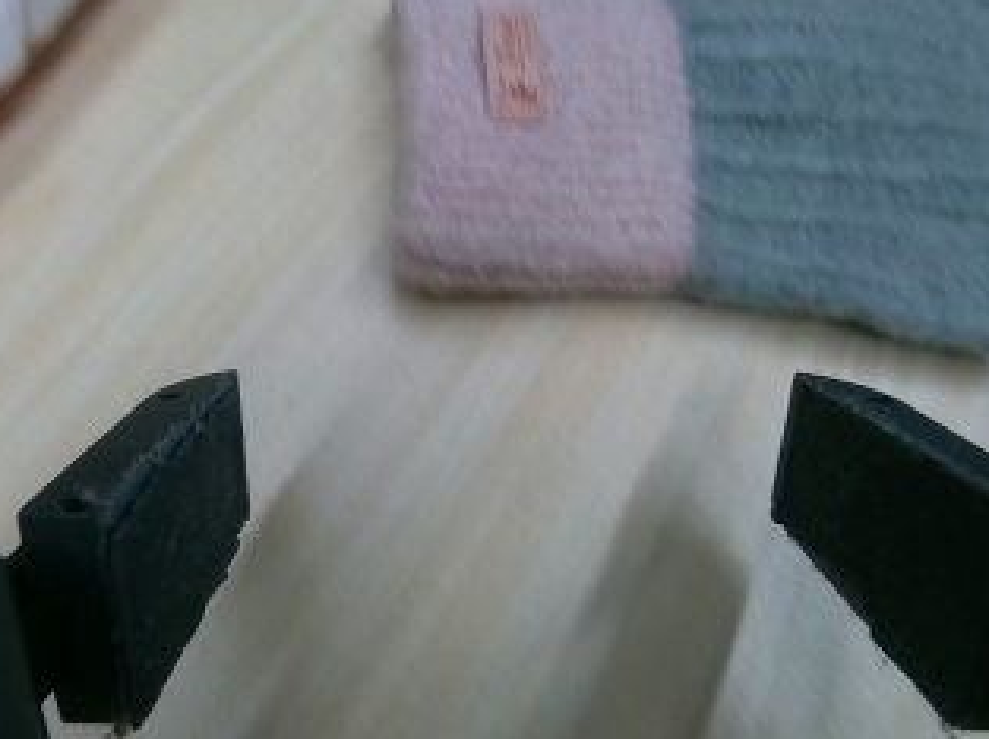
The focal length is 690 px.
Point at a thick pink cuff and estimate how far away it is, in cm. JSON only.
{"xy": [538, 146], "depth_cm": 12.5}
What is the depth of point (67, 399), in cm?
11.6
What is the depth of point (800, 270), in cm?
12.5
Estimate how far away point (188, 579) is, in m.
0.074
